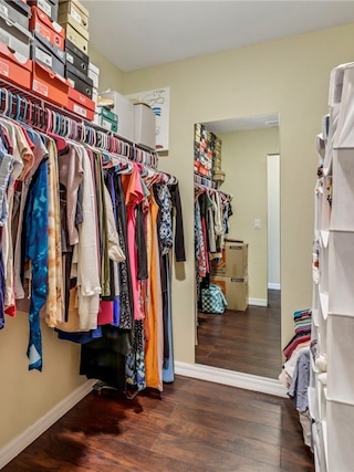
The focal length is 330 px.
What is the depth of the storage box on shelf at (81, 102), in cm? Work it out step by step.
Opposite edges: (69, 87), (93, 120)
Actual size ~ 22.1 cm
Apparent size = sqrt((93 - 69)**2 + (120 - 87)**2) = 41 px
Distance = focal length * actual size / apparent size = 330 * 22.1 / 41 = 177.9 cm
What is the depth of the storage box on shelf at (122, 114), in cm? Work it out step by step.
Opposite edges: (109, 90), (133, 141)
Actual size ~ 39.7 cm
Apparent size = sqrt((133 - 109)**2 + (141 - 90)**2) = 56 px
Distance = focal length * actual size / apparent size = 330 * 39.7 / 56 = 233.9 cm
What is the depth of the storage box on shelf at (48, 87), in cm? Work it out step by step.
Opposite edges: (33, 61), (66, 107)
Actual size ~ 26.9 cm
Apparent size = sqrt((66 - 33)**2 + (107 - 61)**2) = 57 px
Distance = focal length * actual size / apparent size = 330 * 26.9 / 57 = 155.7 cm
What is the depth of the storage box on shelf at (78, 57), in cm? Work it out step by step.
Opposite edges: (66, 39), (86, 74)
Actual size ~ 21.8 cm
Apparent size = sqrt((86 - 66)**2 + (74 - 39)**2) = 40 px
Distance = focal length * actual size / apparent size = 330 * 21.8 / 40 = 179.8 cm
